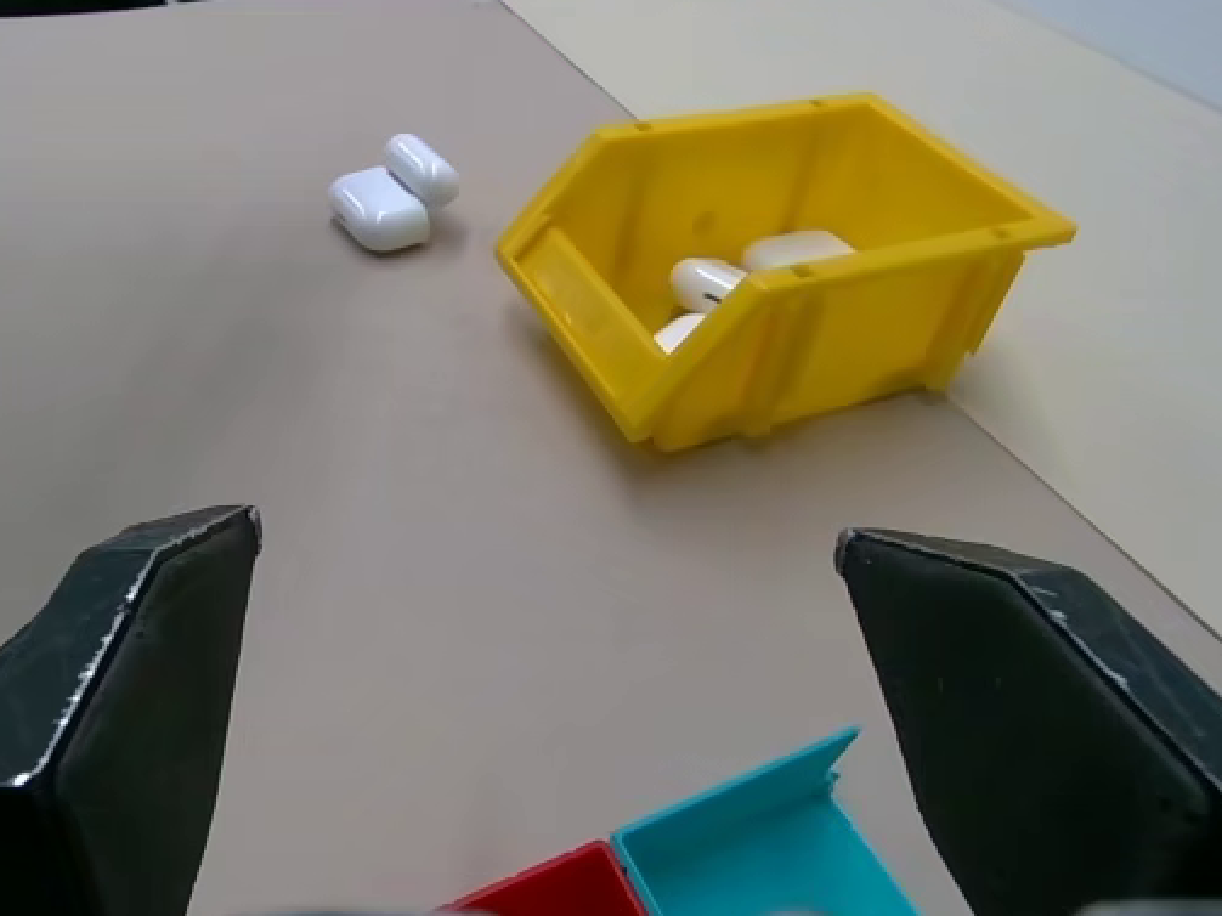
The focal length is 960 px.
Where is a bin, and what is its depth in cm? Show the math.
Pixel: (790, 341)
Endpoints: (536, 308), (1057, 213)
Size in pixels = sqrt((1057 - 536)^2 + (308 - 213)^2) = 530 px
True size ≈ 18.7 cm
Depth = focal length * true size / size in pixels = 960 * 18.7 / 530 = 33.9 cm
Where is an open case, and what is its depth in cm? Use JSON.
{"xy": [392, 193], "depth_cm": 43.1}
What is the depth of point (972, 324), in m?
0.349
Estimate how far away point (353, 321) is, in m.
0.403
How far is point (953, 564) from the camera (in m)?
0.082
